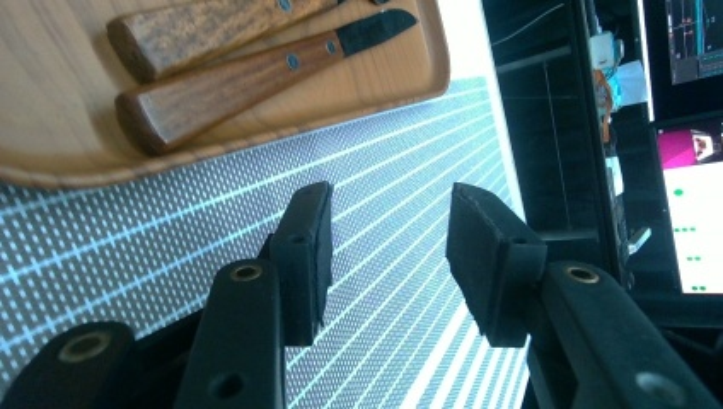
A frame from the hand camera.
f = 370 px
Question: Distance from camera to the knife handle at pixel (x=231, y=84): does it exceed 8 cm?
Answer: yes

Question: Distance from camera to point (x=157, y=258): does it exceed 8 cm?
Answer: yes

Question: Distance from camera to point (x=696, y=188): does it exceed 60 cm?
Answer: yes

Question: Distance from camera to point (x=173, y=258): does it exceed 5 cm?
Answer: yes

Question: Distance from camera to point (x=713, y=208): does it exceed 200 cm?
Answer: no

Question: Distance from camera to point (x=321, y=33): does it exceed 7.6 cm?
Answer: yes

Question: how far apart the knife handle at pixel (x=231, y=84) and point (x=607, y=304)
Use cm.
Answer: 10.6

